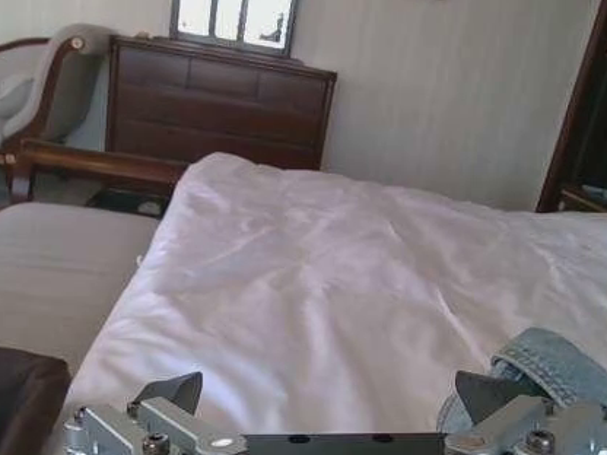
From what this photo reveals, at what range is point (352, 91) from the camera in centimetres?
365.7

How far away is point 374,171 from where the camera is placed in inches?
150.56

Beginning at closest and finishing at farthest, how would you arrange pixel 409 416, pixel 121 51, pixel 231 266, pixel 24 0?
1. pixel 409 416
2. pixel 231 266
3. pixel 121 51
4. pixel 24 0

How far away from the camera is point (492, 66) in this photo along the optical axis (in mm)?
3693

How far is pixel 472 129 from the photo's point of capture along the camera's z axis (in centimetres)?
380.6

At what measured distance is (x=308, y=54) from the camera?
140.51 inches

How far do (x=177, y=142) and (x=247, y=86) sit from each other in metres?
0.479

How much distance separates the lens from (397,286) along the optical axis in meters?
0.882

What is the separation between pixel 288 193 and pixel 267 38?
2.370 metres

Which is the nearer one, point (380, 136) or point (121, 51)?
point (121, 51)

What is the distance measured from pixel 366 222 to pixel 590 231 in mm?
749

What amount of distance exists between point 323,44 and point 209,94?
0.889 meters

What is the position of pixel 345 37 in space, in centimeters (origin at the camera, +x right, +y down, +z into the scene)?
(25.3, -115.8, 355.7)

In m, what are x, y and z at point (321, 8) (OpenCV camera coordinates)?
(0.109, -1.312, 3.495)

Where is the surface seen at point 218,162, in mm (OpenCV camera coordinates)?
(-221, -167, 1497)

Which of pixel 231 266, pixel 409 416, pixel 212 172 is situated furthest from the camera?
pixel 212 172

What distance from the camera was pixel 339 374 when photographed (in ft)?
2.021

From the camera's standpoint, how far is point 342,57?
3590mm

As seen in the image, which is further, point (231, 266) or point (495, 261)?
point (495, 261)

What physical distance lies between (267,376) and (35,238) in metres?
0.908

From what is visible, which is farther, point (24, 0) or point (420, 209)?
point (24, 0)

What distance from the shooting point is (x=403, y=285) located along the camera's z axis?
0.890 m

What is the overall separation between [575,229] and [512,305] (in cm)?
83.8
